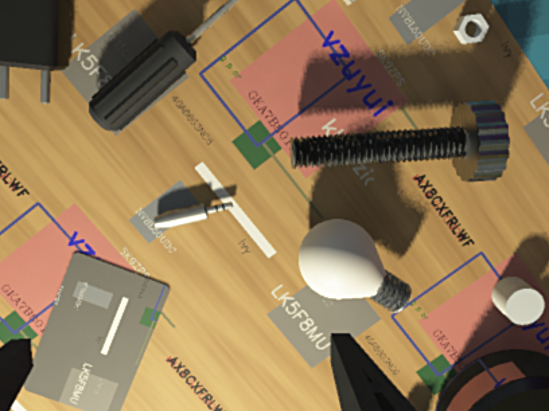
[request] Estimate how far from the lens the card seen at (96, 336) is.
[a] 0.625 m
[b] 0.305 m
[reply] [b]
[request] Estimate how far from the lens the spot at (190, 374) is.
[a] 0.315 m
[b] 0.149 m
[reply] [a]
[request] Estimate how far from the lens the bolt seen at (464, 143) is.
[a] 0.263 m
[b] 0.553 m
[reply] [a]
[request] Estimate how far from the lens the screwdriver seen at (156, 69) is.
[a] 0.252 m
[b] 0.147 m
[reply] [a]
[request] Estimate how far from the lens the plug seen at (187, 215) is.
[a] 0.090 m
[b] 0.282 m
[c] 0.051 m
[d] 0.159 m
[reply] [b]
